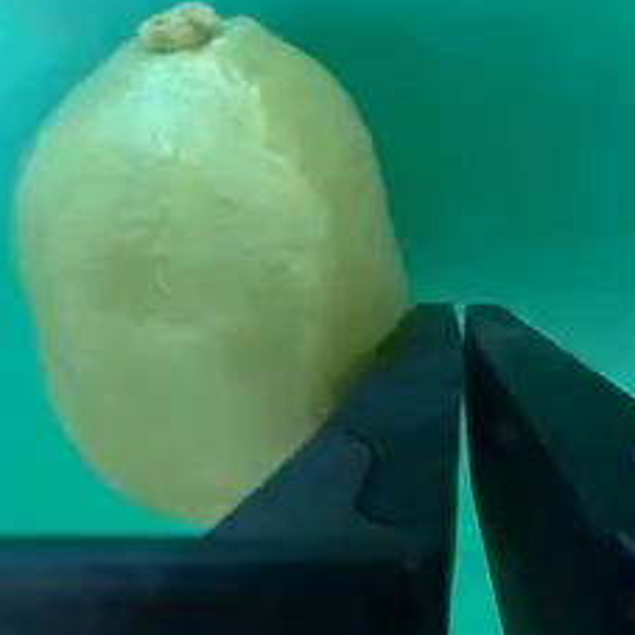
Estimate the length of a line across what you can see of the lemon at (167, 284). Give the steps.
Real size ≈ 5.2 cm
Endpoints: (54, 398), (351, 101)
Apparent size = √((351 − 54)² + (398 − 101)²) = 420 px
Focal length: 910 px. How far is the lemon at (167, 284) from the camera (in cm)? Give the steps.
Distance = focal length × real size / apparent size = 910 × 5.2 / 420 = 11.3 cm
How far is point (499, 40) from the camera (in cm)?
13.2
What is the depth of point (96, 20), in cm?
14.0
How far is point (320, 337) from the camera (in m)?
0.104
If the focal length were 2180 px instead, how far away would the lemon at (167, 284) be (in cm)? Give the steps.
Distance = focal length × real size / apparent size = 2180 × 5.2 / 420 = 27.0 cm
